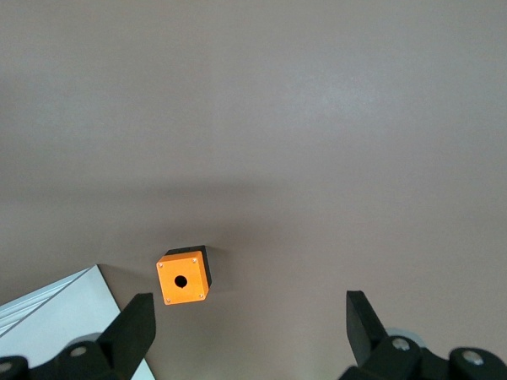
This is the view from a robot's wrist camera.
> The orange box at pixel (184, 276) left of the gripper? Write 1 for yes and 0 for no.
1
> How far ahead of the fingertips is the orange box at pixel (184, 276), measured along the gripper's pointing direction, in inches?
15.1
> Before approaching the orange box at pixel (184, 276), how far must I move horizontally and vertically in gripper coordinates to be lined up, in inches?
left: 5.4, down: 6.1
